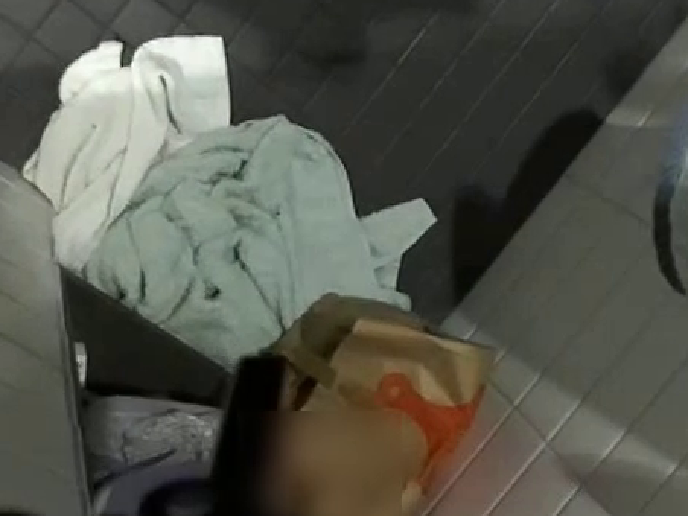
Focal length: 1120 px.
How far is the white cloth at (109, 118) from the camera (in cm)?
108.5
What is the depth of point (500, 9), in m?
1.220
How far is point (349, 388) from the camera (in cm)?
99.8
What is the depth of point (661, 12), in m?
1.288
